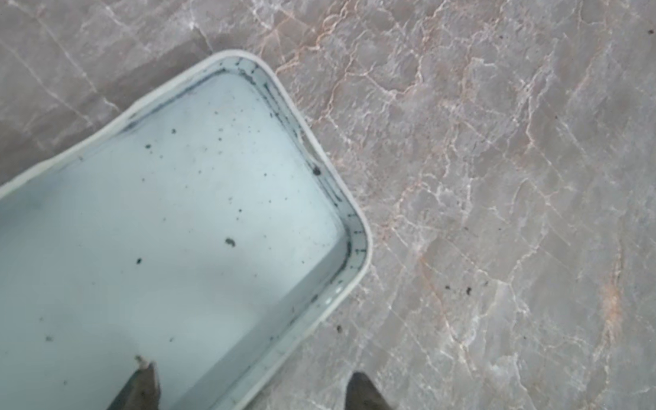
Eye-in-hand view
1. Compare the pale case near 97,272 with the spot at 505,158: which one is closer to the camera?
The pale case near 97,272.
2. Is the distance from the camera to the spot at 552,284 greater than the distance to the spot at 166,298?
Yes.
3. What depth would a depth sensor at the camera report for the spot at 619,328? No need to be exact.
20cm.
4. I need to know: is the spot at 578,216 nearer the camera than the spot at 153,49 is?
No.
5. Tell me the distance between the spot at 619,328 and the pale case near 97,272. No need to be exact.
21cm.
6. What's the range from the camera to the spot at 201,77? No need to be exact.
11cm.
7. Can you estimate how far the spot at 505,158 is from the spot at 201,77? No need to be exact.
13cm.
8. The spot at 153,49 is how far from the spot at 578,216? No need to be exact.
18cm.
